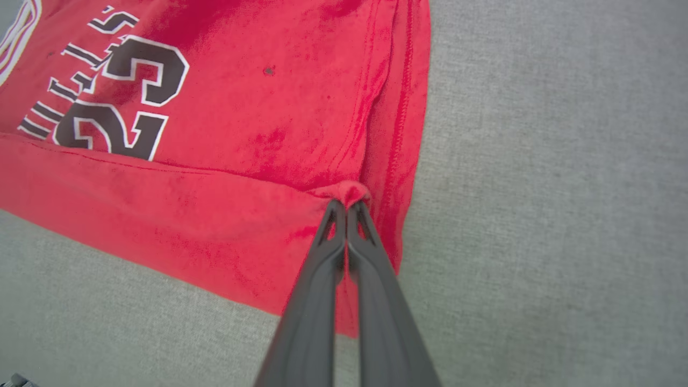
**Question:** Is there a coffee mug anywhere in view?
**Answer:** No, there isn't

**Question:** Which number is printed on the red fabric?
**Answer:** 23

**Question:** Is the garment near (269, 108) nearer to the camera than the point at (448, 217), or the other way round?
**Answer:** the point at (448, 217)

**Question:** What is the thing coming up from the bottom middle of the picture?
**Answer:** A two-fingered gripper

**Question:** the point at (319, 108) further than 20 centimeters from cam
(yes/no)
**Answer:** no

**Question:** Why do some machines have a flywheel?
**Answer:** A flywheel stores spinning energy so the machine runs more smoothly.

